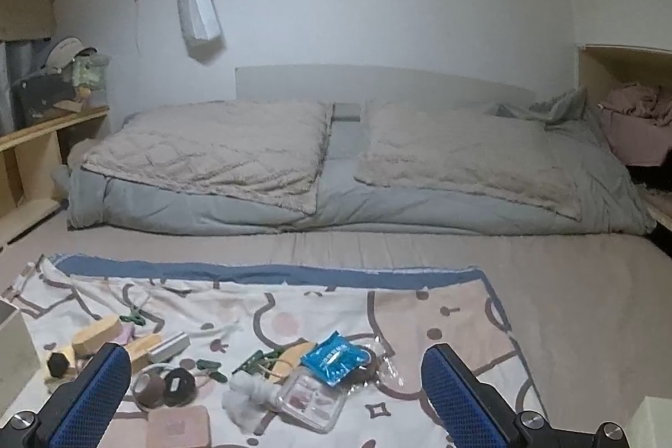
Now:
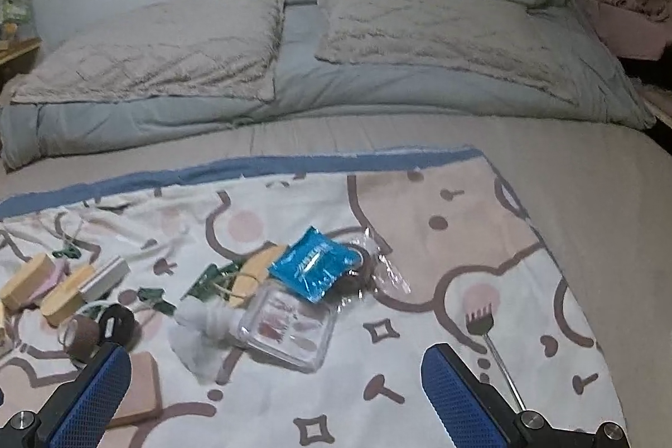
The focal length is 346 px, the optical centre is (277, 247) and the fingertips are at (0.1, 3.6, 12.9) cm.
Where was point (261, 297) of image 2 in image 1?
[293, 378]
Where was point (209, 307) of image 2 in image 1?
[256, 380]
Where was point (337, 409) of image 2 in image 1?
out of view
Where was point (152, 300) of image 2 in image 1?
[209, 370]
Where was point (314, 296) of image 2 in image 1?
[332, 381]
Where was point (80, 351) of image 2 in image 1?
[146, 398]
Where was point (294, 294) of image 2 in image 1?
[317, 379]
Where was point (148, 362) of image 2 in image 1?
[203, 413]
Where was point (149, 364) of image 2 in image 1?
[204, 414]
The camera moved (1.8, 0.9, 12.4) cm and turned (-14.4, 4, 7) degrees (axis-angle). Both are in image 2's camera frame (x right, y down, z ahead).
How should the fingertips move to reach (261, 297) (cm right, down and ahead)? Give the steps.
In image 1: (293, 378)
Lens distortion: too large to triangulate
Depth by eye ~ 30.0 cm
Right of the camera = (x - centre x) * depth / focal length = (261 - 277) * 30.0 / 346 = -1.4 cm
Down from the camera = (y - centre y) * depth / focal length = (297 - 247) * 30.0 / 346 = 4.3 cm
From the fingertips = (right, down, depth) - fingertips = (-1.4, 4.3, 30.0) - (0.1, 3.6, 12.9) = (-1.5, 0.7, 17.1) cm
Between the fingers? no
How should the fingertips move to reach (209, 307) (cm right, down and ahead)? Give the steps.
In image 1: (256, 380)
Lens distortion: small
Corrected for the turn = (256, 380) rotated by (14.4, -4, -7) degrees = (244, 291)
Disparity in x = 244 - 209 = 35 px
Pixels from centre = 244 - 277 = -33 px
Depth = (focal length * move right - pixels from centre * move ahead) / disparity = (346 * 1.8 - (-33) * 12.4) / 35 = (622.8 - (-409.2)) / 35 = 1032 / 35 = 29.5 cm
Right of the camera ~ -5.9 cm
Down from the camera ~ 5.2 cm
From the fingertips = (right, down, depth) - fingertips = (-5.9, 5.2, 29.5) - (0.1, 3.6, 12.9) = (-6.0, 1.6, 16.6) cm
Between the fingers? no
